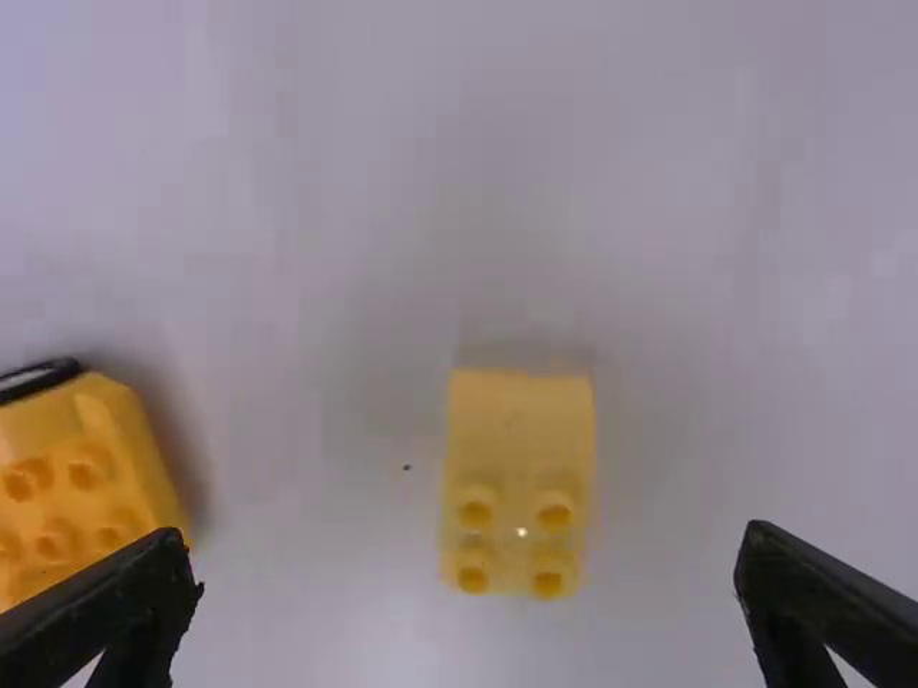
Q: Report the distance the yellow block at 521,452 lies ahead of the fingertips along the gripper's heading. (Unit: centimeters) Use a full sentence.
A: Along where the gripper points, the separation between its tips and the yellow block at 521,452 is 2.9cm.
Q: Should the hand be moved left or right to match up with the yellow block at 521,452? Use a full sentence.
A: The side of the gripper that the yellow block at 521,452 is on is the right.
